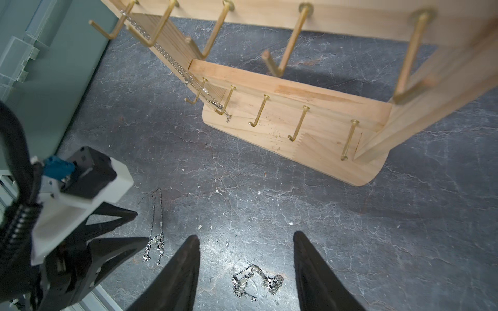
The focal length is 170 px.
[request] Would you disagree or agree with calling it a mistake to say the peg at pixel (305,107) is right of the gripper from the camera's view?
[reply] Disagree
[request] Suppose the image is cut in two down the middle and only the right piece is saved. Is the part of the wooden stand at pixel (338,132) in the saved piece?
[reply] Yes
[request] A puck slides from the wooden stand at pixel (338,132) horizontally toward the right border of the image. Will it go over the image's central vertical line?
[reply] No
